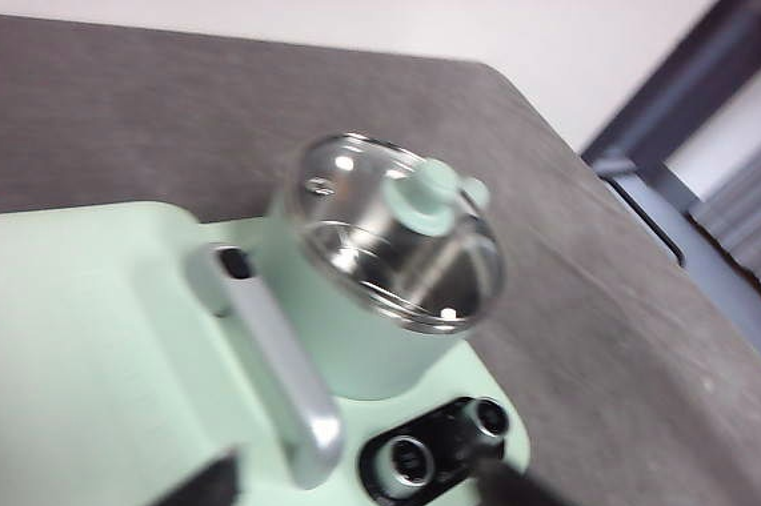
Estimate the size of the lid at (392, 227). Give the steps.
Real span ~ 14.8 cm
Endpoints: (292, 176), (500, 284)
Span in the image = sqrt((500 - 292)**2 + (284 - 176)**2) = 234 px
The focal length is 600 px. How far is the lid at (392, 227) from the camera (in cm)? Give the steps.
Depth = focal length * real span / span in the image = 600 * 14.8 / 234 = 37.9 cm
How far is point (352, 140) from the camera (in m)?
0.398
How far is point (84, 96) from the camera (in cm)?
52.9
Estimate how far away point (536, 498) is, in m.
0.096
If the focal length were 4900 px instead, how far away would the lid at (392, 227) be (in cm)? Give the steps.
Depth = focal length * real span / span in the image = 4900 * 14.8 / 234 = 309.9 cm
